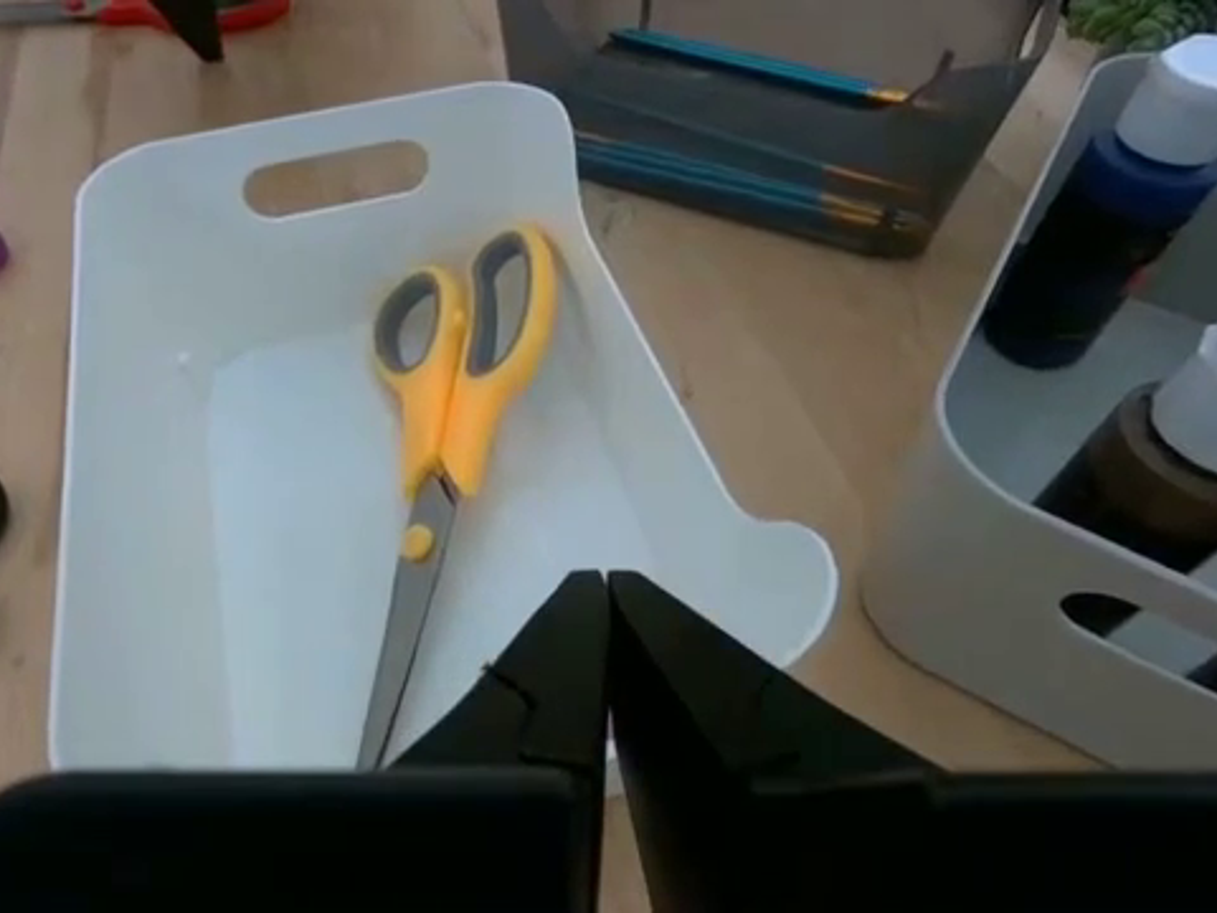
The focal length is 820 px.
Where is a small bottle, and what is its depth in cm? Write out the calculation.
Pixel: (1152, 168)
Endpoints: (1078, 160), (1172, 233)
Apparent size = sqrt((1172 - 1078)^2 + (233 - 160)^2) = 119 px
Physical size ≈ 3.3 cm
Depth = focal length * physical size / apparent size = 820 * 3.3 / 119 = 22.7 cm
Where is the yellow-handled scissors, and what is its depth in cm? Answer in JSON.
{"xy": [457, 381], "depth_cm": 24.8}
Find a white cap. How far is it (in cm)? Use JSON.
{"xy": [1208, 84], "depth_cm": 20.0}
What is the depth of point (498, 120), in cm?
23.7
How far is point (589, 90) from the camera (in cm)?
38.0
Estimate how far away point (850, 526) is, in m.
0.246
